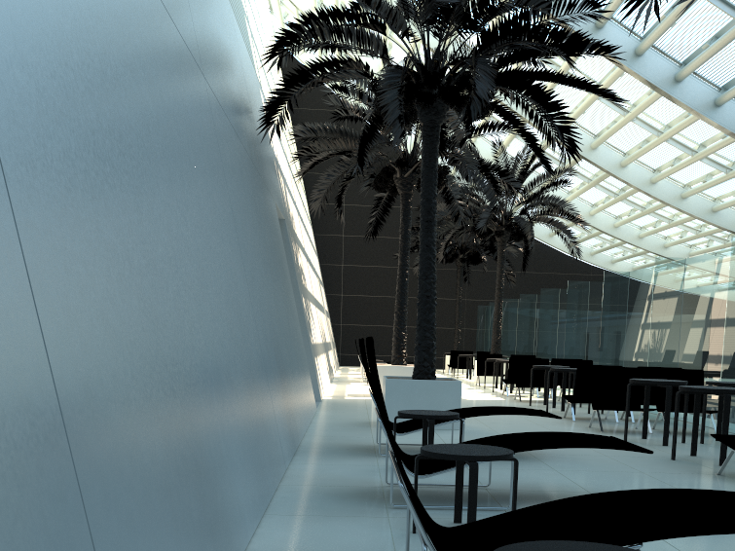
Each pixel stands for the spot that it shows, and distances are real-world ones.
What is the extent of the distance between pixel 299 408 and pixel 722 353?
565cm

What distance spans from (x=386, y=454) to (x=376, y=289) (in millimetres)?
29830

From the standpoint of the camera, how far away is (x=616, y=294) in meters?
16.8

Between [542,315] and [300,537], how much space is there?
18.5m

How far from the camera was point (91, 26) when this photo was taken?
143 inches

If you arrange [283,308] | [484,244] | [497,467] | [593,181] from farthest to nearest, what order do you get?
[484,244]
[593,181]
[283,308]
[497,467]

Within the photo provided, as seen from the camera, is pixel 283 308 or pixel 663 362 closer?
pixel 283 308

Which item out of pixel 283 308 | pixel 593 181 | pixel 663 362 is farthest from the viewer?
pixel 593 181

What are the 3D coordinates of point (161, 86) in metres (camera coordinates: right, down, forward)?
(-1.14, -1.02, 5.04)

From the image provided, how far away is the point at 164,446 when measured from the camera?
10.4ft

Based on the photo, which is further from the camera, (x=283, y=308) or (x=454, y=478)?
(x=283, y=308)

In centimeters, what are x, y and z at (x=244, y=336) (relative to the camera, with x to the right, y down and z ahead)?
(-90, 45, 631)

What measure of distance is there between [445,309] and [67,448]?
34401mm

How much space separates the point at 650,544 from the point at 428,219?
741cm

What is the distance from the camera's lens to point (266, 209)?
11.3 metres

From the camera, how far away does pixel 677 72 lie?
1797cm

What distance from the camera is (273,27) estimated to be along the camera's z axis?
3651 centimetres

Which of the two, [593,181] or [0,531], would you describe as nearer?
[0,531]

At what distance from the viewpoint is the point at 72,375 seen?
93.0 inches

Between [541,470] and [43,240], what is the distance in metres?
6.00

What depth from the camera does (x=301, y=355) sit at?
12.3 meters

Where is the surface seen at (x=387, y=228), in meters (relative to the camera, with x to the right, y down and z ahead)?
(0.87, -1.91, 36.53)

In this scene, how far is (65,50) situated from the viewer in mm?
3153
